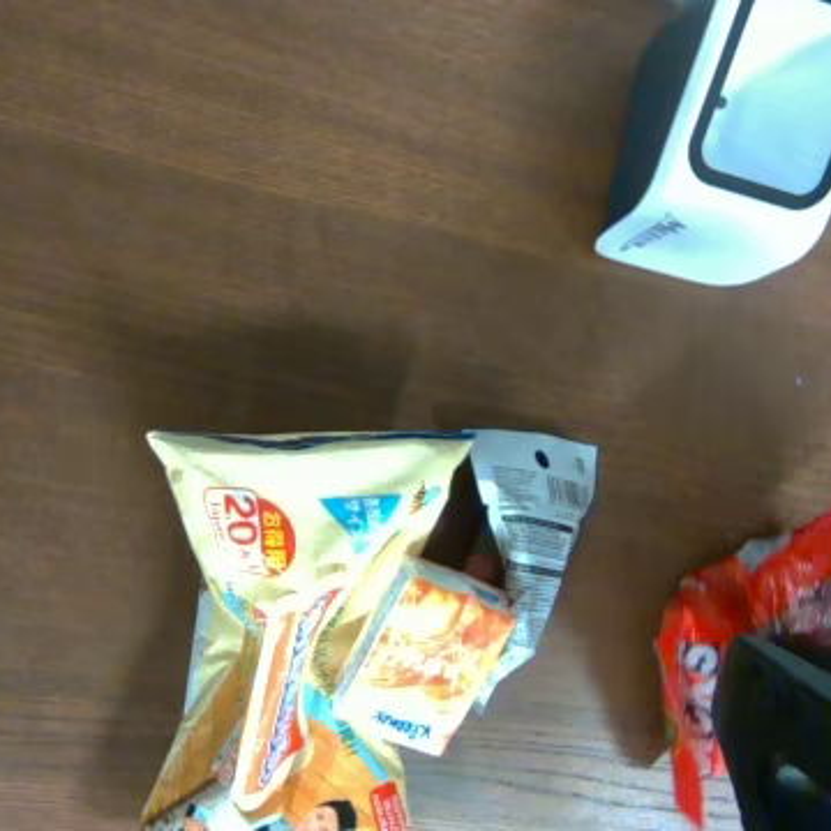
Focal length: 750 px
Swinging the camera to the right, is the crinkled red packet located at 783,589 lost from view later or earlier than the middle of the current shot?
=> Later
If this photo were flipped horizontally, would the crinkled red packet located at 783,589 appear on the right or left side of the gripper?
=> Left
